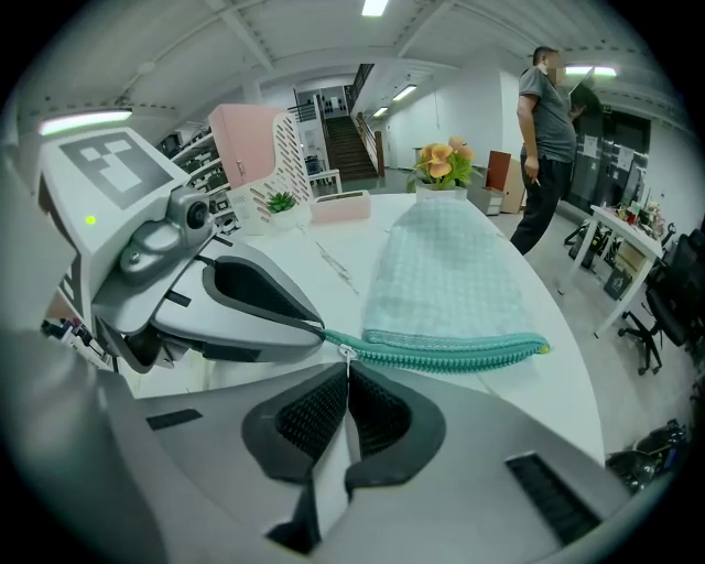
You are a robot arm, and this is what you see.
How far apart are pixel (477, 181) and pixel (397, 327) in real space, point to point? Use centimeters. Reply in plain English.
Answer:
The real-world distance between pixel (477, 181) and pixel (397, 327) is approximately 329 cm.
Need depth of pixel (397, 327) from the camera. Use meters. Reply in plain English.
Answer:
The camera is separated from pixel (397, 327) by 0.11 m.
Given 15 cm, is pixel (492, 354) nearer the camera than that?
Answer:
Yes.
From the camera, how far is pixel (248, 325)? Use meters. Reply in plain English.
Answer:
Pixel (248, 325) appears at a camera distance of 0.08 m.
